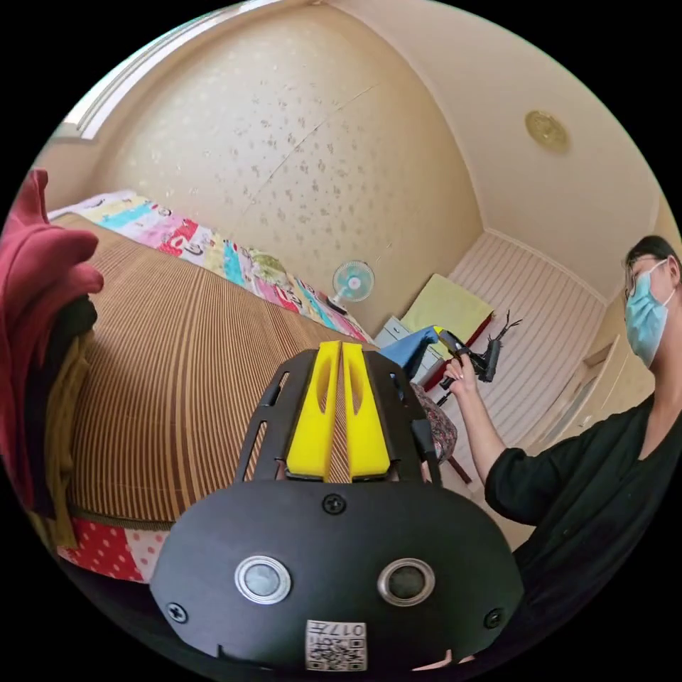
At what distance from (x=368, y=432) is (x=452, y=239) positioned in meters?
3.080

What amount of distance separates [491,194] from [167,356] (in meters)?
3.498

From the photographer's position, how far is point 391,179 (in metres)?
1.414

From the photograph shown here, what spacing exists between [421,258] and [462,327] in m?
0.986

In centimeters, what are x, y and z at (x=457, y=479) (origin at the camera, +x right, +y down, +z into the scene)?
(145.7, 167.3, 197.4)

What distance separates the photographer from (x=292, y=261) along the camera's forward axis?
151.8cm

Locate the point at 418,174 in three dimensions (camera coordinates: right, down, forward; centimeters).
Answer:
(76.4, -175.4, 147.5)

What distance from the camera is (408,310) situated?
8.541 feet

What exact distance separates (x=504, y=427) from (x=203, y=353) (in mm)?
2907

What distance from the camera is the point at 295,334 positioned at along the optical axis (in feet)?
2.557

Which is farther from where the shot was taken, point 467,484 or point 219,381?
point 467,484

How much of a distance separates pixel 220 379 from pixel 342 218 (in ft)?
5.370

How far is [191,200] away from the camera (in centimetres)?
82.7

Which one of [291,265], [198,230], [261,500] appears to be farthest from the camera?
[291,265]

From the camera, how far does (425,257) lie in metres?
2.256

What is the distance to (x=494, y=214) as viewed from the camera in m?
2.037

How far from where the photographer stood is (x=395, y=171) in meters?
1.376

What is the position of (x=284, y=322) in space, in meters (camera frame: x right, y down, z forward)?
(-0.241, -0.107, 0.796)

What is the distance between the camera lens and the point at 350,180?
4.203ft

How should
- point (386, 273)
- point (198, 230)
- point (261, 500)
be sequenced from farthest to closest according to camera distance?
point (386, 273) → point (198, 230) → point (261, 500)

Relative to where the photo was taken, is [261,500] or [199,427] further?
[199,427]

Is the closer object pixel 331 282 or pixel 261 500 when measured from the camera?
pixel 261 500

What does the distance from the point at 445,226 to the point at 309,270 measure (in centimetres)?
189.0
